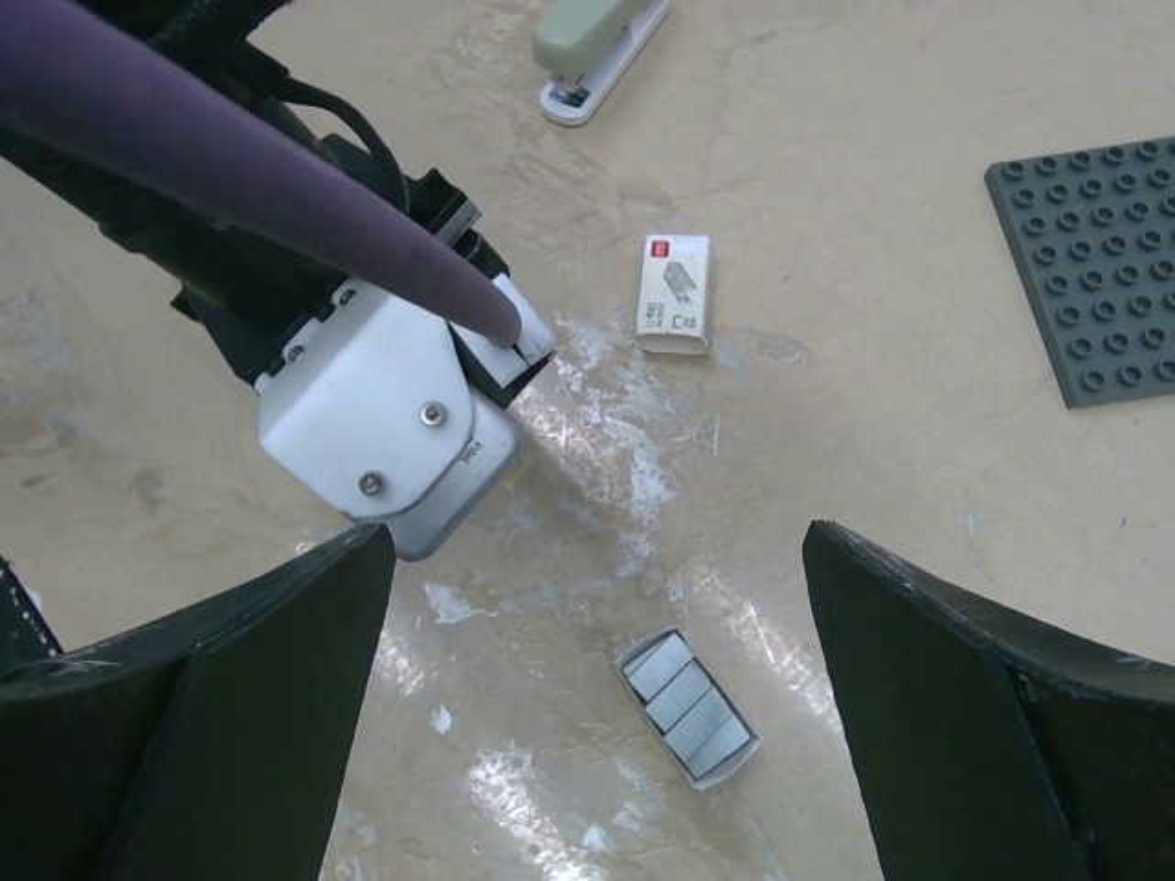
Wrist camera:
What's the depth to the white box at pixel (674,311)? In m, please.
0.329m
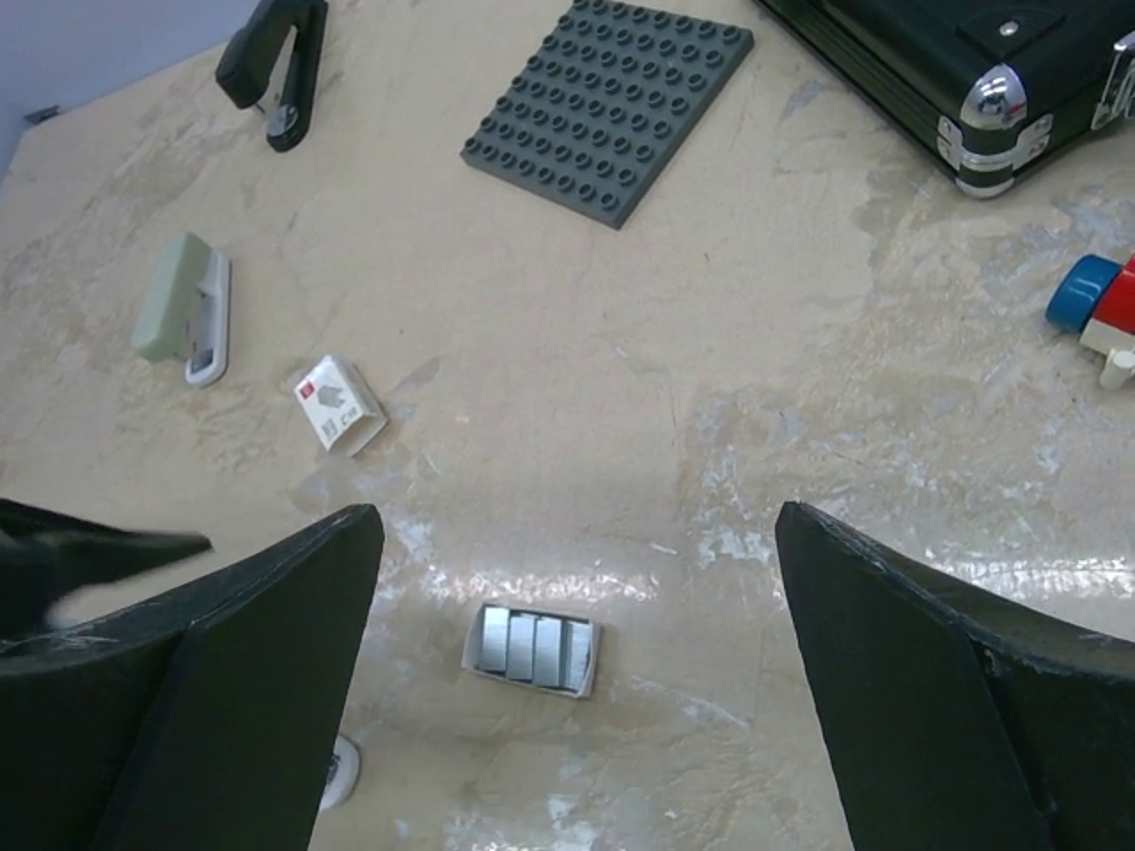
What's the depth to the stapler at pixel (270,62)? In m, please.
0.493m
